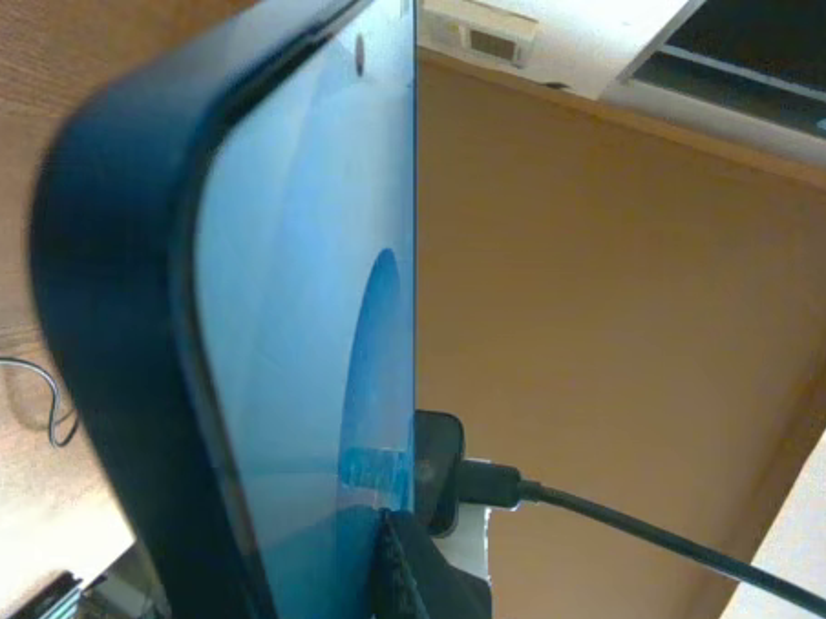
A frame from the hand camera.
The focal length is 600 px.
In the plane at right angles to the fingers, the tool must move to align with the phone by 0.5 cm to the left and 3.3 cm up.
